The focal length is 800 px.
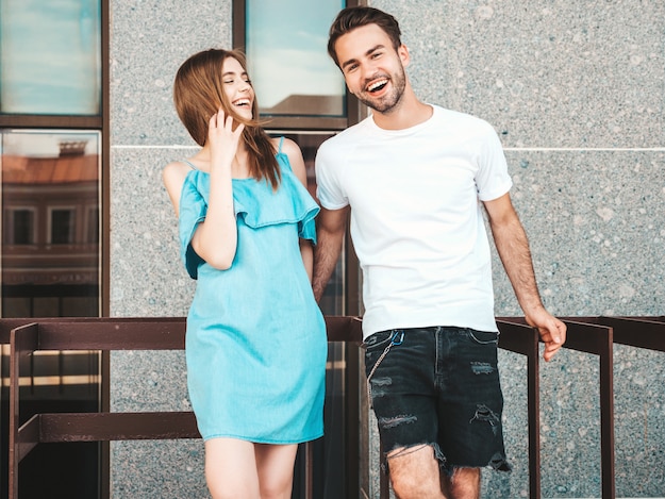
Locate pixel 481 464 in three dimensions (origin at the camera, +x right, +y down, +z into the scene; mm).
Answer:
(480, 692, 2576)

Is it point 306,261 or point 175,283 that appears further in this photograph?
point 175,283

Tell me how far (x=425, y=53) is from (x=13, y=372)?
257cm

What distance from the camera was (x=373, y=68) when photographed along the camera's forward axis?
2631 mm

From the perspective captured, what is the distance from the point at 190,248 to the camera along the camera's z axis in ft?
8.27

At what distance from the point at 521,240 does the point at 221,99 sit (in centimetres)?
112

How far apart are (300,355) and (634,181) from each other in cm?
254

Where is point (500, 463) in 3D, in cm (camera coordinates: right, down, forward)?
(55, 70, 261)

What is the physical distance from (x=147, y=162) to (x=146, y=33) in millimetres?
662

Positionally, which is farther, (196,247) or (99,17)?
(99,17)

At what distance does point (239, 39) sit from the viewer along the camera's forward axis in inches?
165

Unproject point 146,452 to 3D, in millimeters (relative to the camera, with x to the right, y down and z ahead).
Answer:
(-960, 1048, 4126)

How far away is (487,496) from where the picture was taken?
415 centimetres

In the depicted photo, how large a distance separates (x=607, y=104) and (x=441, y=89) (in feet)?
2.92

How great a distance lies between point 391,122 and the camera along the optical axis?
105 inches

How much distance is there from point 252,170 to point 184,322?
632mm

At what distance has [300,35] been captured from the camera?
4371mm

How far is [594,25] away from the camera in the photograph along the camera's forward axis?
420cm

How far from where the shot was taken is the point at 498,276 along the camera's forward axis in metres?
4.12

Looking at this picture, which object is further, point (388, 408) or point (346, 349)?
point (346, 349)

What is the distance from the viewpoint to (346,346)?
14.4 ft
